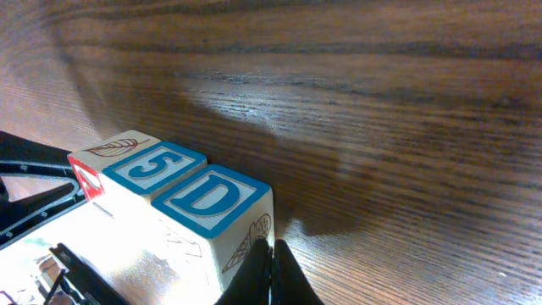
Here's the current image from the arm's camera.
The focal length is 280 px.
- In this picture, how far from the camera is the surface at (107, 282)?
A. 9.5 inches
B. 15.1 inches
- B
- Could you estimate how far the surface at (395, 148) is from the camera?
A. 2.5 inches
B. 4.0 inches
- A
- Let me know the depth of the surface at (443, 68).
A. 6.2 inches
B. 4.3 inches
C. 2.1 inches
D. 3.0 inches
- C
- quick q: the surface at (404, 124) under 1 inch from the cam?
A. No
B. Yes
- A
- Which lies at a shorter distance from the camera: the surface at (110, 290) or the surface at (207, 53)?
A. the surface at (110, 290)
B. the surface at (207, 53)
- B
